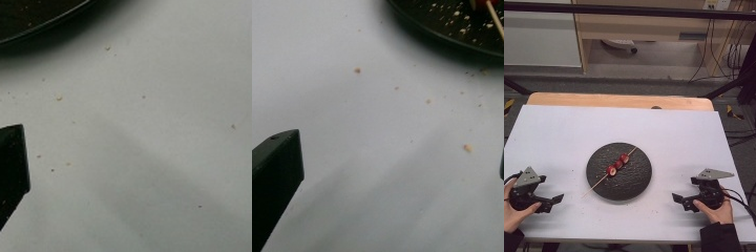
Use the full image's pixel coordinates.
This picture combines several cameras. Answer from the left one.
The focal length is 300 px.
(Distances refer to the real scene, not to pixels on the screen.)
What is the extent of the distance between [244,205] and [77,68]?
10.8 cm

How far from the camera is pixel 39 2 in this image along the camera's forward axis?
186 millimetres

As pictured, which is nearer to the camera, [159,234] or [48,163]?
[159,234]

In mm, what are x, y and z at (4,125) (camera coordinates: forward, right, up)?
(155, -62, 1)

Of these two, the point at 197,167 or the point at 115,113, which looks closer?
the point at 197,167

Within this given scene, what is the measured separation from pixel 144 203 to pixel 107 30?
0.106m

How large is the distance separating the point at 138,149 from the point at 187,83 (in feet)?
0.133

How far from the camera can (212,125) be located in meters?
0.125

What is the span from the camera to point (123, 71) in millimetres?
154

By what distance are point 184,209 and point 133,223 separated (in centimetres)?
2.0

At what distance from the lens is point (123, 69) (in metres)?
0.154

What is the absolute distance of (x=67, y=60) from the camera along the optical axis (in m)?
0.168

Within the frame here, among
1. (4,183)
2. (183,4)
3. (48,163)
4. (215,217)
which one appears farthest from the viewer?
(183,4)

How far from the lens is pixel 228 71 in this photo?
0.450 feet

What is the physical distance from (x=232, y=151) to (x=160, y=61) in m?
0.060

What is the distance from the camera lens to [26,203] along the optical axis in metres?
0.129

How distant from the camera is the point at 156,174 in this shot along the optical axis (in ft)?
0.395

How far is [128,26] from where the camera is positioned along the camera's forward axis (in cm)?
17.1

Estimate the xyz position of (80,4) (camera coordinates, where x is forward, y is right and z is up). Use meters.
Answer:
(0.152, -0.024, 0.063)

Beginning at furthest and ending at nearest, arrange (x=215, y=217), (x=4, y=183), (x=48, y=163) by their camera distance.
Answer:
1. (x=48, y=163)
2. (x=215, y=217)
3. (x=4, y=183)

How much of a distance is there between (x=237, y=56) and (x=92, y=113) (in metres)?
0.076

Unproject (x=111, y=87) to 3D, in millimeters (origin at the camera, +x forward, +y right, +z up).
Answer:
(150, -7, 20)

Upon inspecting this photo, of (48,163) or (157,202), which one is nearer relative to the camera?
(157,202)
